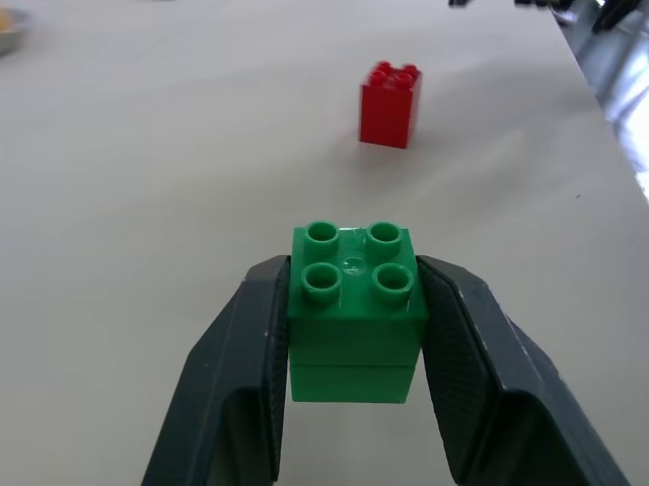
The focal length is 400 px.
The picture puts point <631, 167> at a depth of 23.3 cm.
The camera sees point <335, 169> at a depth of 24.3 cm.
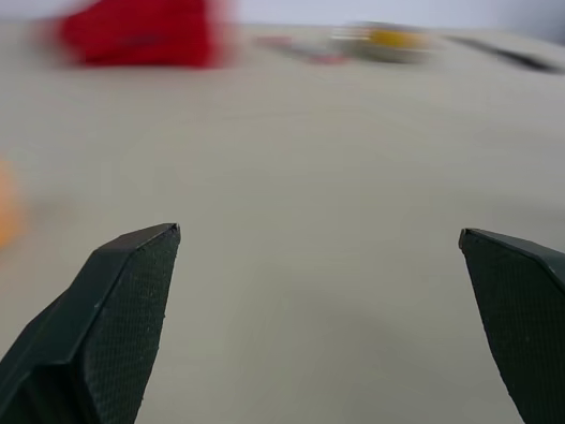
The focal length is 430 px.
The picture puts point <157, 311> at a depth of 8.6 cm.
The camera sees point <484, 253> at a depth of 9.1 cm.
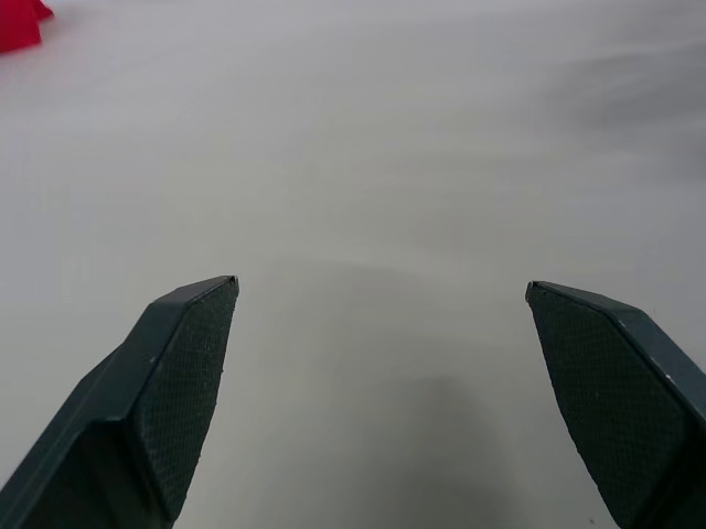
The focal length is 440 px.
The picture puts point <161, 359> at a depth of 6.3 cm.
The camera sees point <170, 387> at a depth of 6.5 cm.
